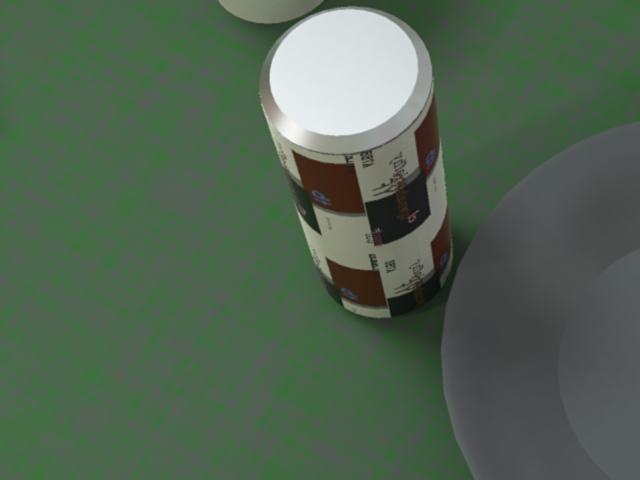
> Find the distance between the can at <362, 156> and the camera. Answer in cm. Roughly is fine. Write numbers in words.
Thirty-nine centimetres.
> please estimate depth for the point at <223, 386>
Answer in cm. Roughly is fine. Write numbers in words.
Fifty-one centimetres.
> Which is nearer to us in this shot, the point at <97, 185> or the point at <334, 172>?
The point at <334, 172>.
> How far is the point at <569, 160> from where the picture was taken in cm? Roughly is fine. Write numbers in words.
Fifty centimetres.
